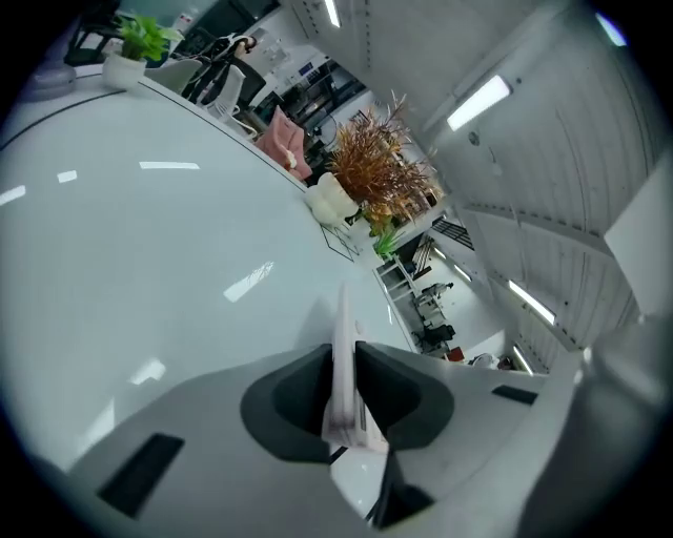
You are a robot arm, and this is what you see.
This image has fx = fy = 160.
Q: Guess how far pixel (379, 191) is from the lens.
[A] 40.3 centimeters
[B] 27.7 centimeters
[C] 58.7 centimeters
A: [B] 27.7 centimeters
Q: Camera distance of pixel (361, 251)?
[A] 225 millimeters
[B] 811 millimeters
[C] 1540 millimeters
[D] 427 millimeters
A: [D] 427 millimeters
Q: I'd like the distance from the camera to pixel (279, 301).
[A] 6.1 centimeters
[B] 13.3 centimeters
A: [B] 13.3 centimeters
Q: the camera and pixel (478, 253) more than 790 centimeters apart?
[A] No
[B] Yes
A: [A] No
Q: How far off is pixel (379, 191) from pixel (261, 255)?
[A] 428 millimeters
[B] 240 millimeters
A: [B] 240 millimeters
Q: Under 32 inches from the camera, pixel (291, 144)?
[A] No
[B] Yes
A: [A] No
